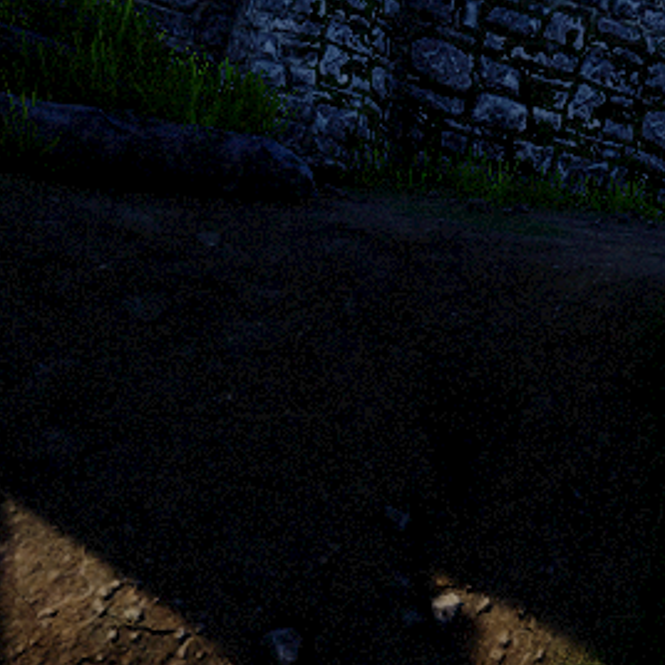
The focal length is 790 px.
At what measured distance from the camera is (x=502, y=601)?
5.48m

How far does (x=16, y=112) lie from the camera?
30.9 ft

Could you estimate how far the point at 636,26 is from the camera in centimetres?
1604

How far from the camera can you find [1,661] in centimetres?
485

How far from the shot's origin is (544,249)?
898 cm

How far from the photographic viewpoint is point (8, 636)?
4.97 m

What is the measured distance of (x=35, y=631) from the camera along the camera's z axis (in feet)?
16.5
